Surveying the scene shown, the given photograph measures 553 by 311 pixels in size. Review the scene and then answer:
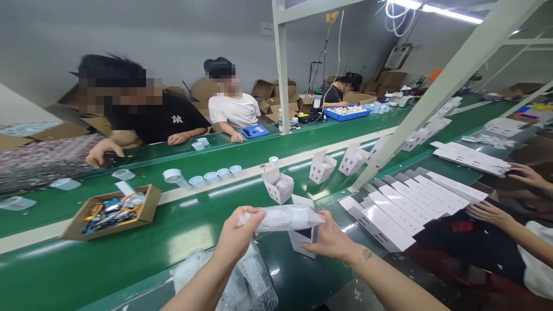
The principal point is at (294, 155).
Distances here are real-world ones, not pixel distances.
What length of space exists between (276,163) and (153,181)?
66.0 cm

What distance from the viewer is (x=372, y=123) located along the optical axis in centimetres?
153.3

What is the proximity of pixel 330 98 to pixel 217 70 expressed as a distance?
1.077 m

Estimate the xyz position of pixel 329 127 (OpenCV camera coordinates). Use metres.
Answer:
(0.368, -0.389, 1.456)

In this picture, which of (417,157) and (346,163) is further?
(417,157)

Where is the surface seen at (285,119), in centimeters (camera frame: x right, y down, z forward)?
(-7.0, -34.7, 99.0)

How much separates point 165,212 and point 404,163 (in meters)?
1.314

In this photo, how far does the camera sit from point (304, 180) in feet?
2.743

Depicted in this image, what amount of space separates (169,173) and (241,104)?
0.872 meters

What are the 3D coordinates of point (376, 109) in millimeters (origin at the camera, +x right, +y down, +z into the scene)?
(937, -698, 1567)

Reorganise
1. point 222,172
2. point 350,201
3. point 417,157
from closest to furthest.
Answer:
point 350,201, point 222,172, point 417,157

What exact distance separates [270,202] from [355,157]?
0.567 meters

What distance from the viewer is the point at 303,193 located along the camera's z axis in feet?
2.754

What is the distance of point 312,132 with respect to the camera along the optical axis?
153.8 centimetres

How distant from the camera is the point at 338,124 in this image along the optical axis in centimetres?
141.7

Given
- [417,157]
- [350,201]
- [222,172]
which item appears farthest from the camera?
[417,157]

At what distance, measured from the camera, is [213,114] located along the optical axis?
43.97 inches

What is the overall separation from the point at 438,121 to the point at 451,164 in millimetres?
403

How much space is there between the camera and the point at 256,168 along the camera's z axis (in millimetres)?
770

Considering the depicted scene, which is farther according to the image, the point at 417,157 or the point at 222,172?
the point at 417,157

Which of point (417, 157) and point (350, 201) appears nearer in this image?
point (350, 201)

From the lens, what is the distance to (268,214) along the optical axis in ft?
1.029

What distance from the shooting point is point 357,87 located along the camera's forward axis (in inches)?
59.01
